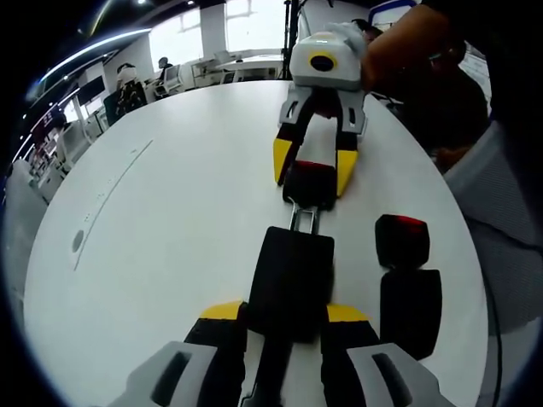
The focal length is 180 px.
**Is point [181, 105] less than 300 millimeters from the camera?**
no

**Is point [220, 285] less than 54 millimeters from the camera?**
no

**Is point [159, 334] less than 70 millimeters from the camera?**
no

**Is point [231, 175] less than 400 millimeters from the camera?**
yes

